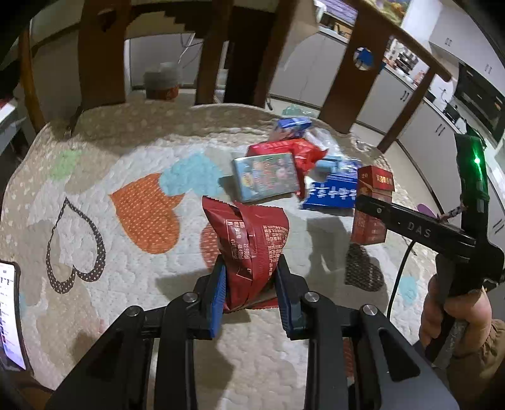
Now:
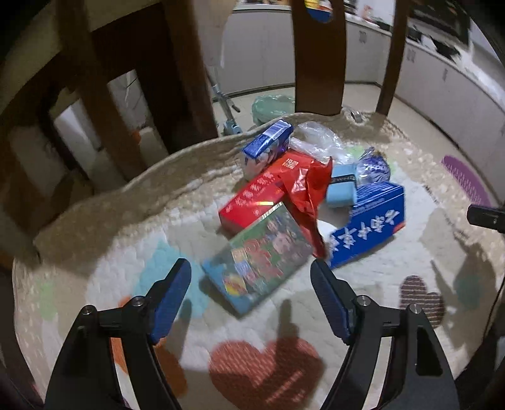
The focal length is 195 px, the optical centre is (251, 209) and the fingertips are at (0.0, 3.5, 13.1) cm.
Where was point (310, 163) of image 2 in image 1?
[313, 148]
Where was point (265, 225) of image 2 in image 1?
[277, 159]
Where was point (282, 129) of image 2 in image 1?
[304, 121]
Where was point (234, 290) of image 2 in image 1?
[247, 182]
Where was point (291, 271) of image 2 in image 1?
[281, 193]
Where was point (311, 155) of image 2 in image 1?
[315, 145]
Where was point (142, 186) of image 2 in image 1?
[205, 112]
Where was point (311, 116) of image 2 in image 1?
[326, 125]
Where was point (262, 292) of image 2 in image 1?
[261, 194]
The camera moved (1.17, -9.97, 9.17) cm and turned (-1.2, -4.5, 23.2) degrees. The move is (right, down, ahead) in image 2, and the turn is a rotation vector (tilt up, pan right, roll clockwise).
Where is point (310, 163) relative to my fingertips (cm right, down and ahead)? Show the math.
Match in image 1: (313, 148)
Lens distortion: too large to triangulate
Estimated depth ≈ 22.0 cm
Right of the camera ≈ 7.1 cm
Down from the camera ≈ -5.6 cm
From the fingertips = (right, down, depth) − fingertips = (7.1, -5.6, 22.0) − (0.0, 3.5, 13.1) = (7.1, -9.1, 8.9) cm
Between the fingers? no
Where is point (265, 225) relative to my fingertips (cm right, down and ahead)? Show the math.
Match in image 1: (277, 159)
Lens distortion: small
Corrected for the turn = (277, 159) rotated by (1.2, 4.5, -23.2) degrees = (269, 145)
Shift in y = 145 − 225 = -80 px
Pixels from centre = 145 − 209 = -64 px
Depth = (focal length × move down − pixels from centre × move ahead) / shift = (195 × (-9.97) − (-64) × 9.17) / (-80) = (-1944.15 − (-586.88)) / (-80) = -1357.27 / (-80) = 17.0 cm
Right of the camera = (x − centre x) × depth / focal length = (265 − 251) × 17.0 / 195 = 1.2 cm
Down from the camera = (y − centre y) × depth / focal length = (225 − 209) × 17.0 / 195 = 1.4 cm
From the fingertips = (right, down, depth) − fingertips = (1.2, 1.4, 17.0) − (0.0, 3.5, 13.1) = (1.2, -2.1, 3.9) cm
Between the fingers? no
